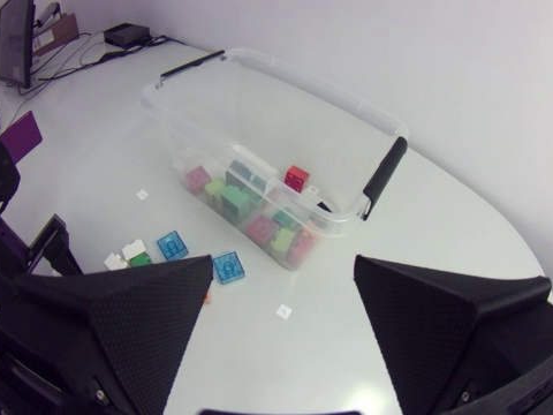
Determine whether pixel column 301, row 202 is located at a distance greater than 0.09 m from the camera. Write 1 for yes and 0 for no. 1
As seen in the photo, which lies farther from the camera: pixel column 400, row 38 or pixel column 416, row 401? Pixel column 400, row 38.
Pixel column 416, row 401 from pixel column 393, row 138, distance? 0.278 m.
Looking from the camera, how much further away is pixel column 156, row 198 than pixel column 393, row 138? 0.109 m.
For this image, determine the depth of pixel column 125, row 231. 0.347 m.
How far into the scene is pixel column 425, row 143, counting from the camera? 0.520 m.
